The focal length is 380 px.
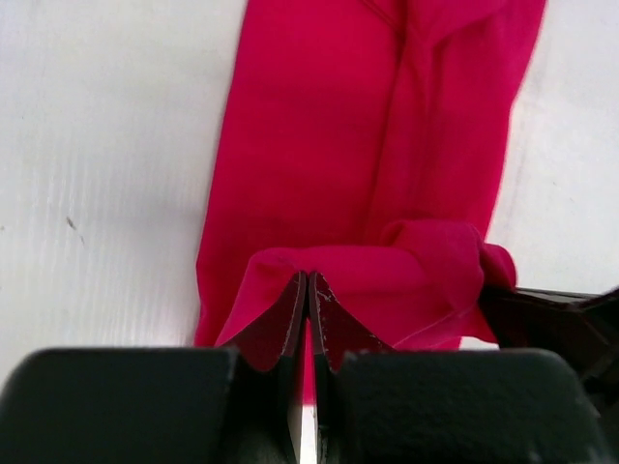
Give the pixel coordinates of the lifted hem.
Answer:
[290, 271]

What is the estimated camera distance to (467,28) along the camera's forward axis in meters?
0.244

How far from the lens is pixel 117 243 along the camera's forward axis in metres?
0.220

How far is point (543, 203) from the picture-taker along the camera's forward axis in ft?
0.997

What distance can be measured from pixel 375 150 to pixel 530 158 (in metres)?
0.137

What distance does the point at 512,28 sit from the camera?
0.252 m

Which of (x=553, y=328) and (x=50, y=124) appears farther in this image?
(x=50, y=124)

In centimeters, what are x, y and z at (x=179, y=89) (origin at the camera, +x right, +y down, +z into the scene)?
(-7.7, -8.7, 22.0)

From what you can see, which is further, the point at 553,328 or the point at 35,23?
the point at 35,23

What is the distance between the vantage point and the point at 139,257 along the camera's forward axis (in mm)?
224

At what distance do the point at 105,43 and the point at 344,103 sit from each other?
141mm

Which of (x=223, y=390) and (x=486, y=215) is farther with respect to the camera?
(x=486, y=215)

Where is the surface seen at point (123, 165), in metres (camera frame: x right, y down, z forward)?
(-0.108, -0.042, 0.216)

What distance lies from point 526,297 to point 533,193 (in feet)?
0.500

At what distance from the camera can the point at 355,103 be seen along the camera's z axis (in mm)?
243

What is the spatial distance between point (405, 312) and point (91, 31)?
0.750 ft

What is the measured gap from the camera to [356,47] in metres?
0.241

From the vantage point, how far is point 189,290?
0.234m
